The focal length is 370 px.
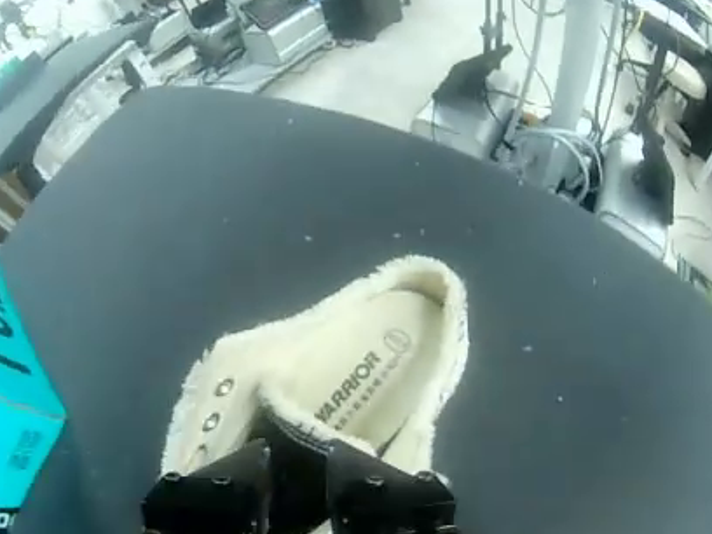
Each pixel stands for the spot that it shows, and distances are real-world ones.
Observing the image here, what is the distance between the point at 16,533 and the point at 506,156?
1.202m

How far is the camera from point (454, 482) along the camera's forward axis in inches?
7.12

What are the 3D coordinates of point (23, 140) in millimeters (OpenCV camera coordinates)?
(-937, -424, 705)

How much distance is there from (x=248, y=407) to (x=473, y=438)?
0.132 metres

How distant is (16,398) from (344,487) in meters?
0.276

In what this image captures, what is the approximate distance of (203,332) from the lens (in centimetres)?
25.0

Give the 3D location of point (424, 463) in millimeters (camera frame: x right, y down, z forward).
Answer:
(28, 72, 123)

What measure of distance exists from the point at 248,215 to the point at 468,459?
248mm

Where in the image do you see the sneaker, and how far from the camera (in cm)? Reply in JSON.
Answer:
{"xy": [337, 374], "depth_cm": 18.9}

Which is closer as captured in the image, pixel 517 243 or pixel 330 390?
pixel 330 390

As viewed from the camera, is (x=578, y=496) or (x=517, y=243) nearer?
(x=578, y=496)

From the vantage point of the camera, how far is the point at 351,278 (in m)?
0.256

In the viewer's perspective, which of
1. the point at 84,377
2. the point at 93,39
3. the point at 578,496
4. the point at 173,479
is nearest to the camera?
the point at 173,479

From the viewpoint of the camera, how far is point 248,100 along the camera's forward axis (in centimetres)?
39.9

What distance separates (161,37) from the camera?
7.174 feet

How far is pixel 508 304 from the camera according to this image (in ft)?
0.759

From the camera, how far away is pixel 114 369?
244 millimetres

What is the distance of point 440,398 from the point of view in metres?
0.157
